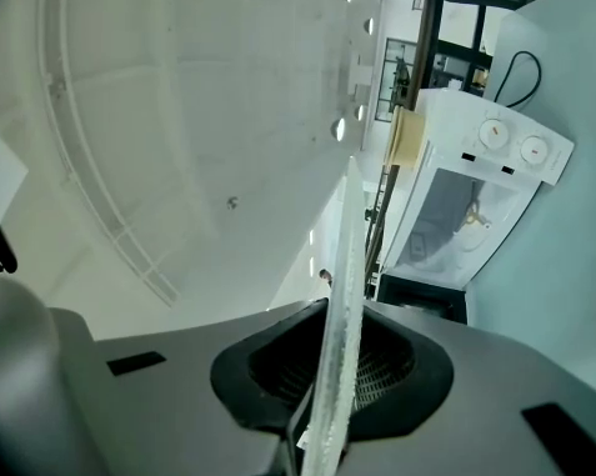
Q1. What's the distance from my viewpoint to the surface at <480, 246>? In centimeters, please.
A1. roughly 31 cm

Q2. What's the distance from my viewpoint to the surface at <476, 208>? In centimeters, please.
A2. roughly 34 cm

Q3. What's the distance from my viewpoint to the surface at <477, 173>? In centimeters, please.
A3. roughly 21 cm

Q4. What's the distance from my viewpoint to the surface at <424, 50>? In centimeters, please.
A4. roughly 38 cm

Q5. What's the distance from my viewpoint to the surface at <431, 191>? In centimeters, please.
A5. roughly 50 cm

Q6. What's the distance from my viewpoint to the surface at <491, 287>? In centimeters, please.
A6. roughly 28 cm

